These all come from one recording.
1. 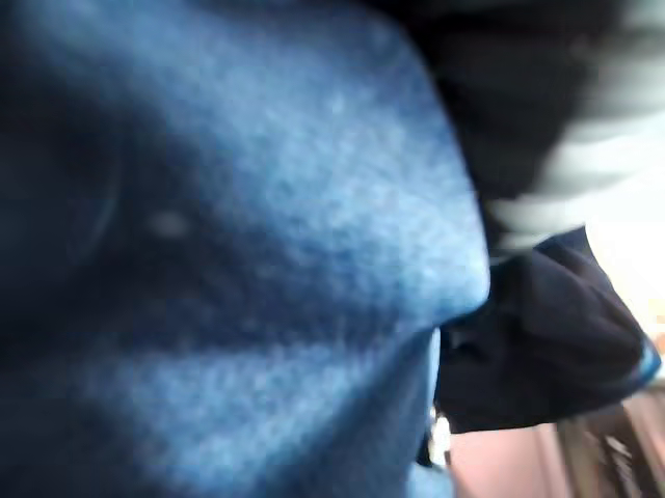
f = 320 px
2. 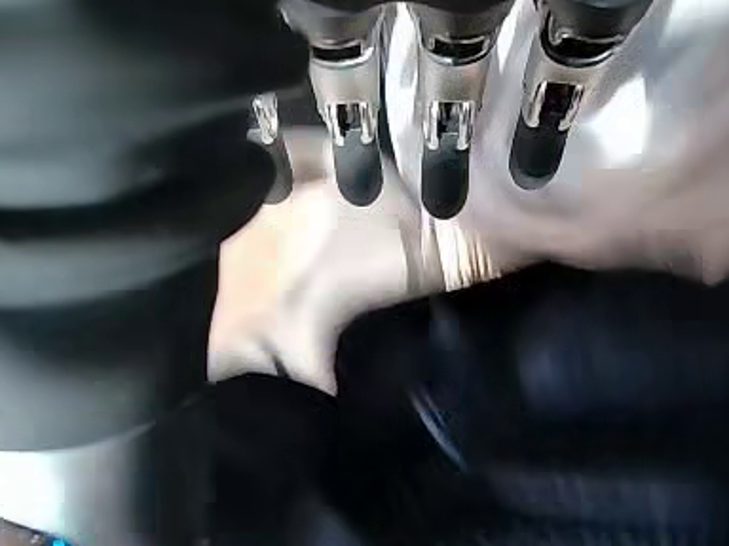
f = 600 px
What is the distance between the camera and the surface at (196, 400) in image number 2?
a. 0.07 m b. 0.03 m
a
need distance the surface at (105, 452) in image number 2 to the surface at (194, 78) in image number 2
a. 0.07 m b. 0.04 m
b
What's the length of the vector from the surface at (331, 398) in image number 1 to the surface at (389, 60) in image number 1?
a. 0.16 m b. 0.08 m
b
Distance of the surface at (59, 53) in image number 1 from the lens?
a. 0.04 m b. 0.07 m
b
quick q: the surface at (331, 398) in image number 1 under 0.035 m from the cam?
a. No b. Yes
a
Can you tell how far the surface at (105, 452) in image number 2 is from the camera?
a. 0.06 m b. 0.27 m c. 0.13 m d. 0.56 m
a
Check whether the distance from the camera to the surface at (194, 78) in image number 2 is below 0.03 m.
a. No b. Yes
a
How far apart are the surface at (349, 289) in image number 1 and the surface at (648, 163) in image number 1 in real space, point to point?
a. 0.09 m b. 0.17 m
a
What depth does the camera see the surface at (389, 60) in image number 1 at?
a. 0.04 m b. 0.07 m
b
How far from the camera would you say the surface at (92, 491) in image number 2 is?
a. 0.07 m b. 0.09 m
a
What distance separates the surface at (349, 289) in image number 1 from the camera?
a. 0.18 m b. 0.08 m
b
